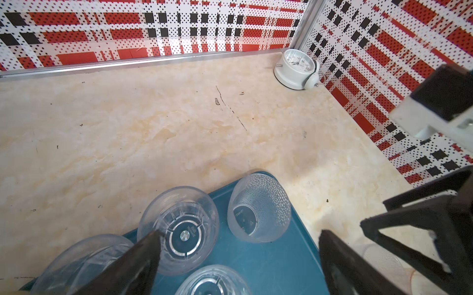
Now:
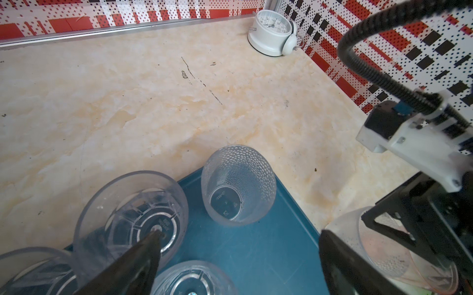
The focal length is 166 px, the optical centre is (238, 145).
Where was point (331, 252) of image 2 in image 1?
on the gripper
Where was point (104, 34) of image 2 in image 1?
[156, 62]
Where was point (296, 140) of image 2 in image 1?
[311, 170]
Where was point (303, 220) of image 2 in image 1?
[311, 247]
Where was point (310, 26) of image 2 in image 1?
[333, 64]
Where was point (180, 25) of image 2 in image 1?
[216, 57]
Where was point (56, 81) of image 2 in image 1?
[119, 100]
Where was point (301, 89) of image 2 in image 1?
[320, 122]
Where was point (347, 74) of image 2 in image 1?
[366, 111]
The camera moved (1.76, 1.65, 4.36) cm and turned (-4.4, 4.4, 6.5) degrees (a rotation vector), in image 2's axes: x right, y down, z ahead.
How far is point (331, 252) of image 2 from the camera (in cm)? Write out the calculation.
In image 1: it moves with the camera, so can't triangulate
Depth by eye ≈ 8.2 cm
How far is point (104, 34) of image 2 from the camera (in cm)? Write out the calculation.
In image 1: (156, 62)
Lens distortion: small, but non-square pixels can throw off triangulation
Depth by eye ≈ 34.7 cm
